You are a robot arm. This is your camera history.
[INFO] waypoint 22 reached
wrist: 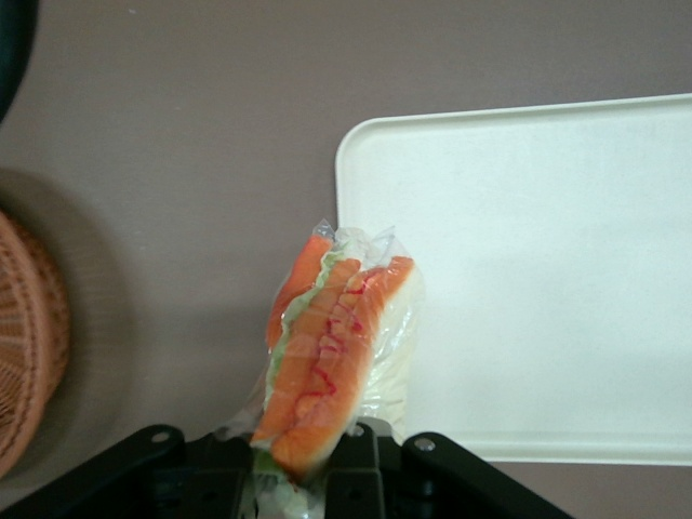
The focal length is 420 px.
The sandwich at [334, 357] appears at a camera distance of 12.0 centimetres.
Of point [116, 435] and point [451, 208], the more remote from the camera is point [116, 435].
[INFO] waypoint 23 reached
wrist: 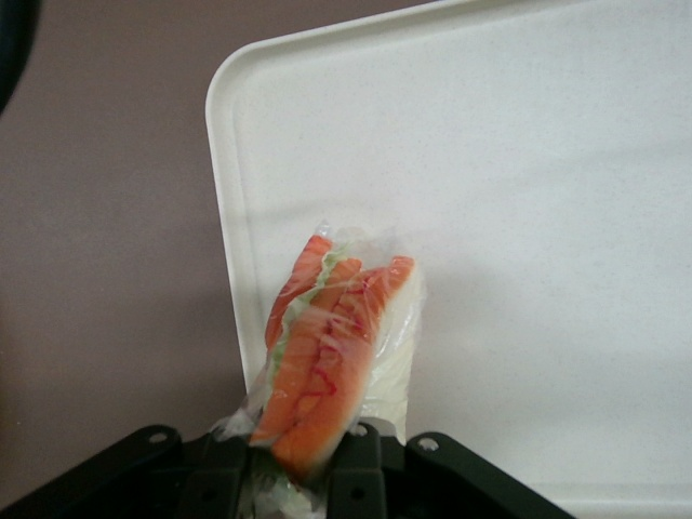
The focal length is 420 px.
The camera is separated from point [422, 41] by 20.9 centimetres.
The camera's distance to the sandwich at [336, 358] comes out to 12.7 centimetres.
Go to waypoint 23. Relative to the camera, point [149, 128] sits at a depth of 24.4 centimetres.
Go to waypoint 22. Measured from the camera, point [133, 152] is 35.4 centimetres away.
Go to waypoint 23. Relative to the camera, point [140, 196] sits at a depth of 25.0 centimetres.
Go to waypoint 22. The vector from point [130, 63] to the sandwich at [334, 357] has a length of 35.0 centimetres.
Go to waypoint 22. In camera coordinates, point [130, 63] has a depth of 34.9 centimetres.
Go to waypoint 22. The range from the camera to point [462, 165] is 31.8 centimetres.
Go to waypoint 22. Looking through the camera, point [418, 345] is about 33.1 centimetres away.
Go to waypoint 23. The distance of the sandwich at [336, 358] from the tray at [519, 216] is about 13.2 centimetres.
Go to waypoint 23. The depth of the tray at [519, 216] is 20.9 centimetres.
